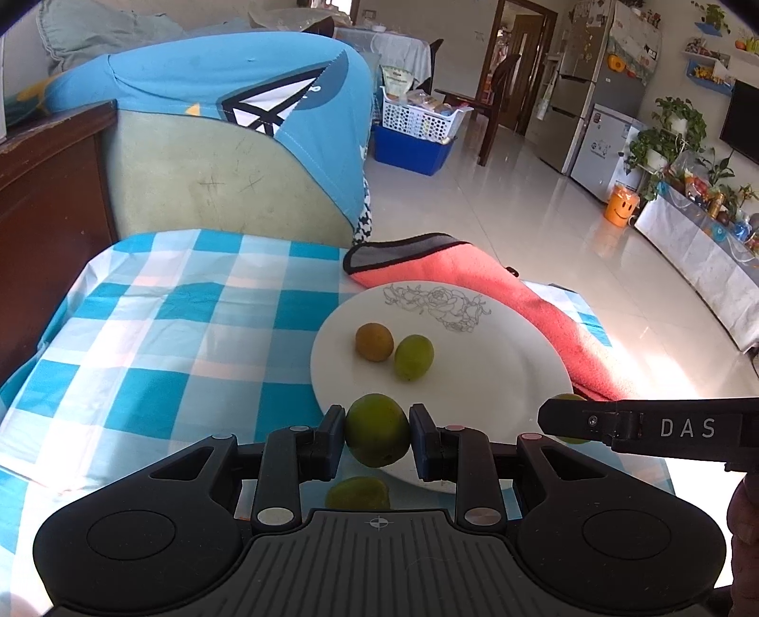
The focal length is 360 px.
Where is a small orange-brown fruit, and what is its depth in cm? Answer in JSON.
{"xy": [374, 342], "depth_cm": 25.5}
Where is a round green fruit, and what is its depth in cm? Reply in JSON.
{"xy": [377, 430], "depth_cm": 13.6}
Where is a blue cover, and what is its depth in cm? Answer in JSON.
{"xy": [228, 115], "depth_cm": 28.8}
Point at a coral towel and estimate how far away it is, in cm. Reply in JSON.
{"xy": [498, 294], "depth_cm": 33.6}
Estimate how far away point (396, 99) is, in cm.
145.4
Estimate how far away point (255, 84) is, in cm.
27.2
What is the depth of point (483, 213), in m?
1.42
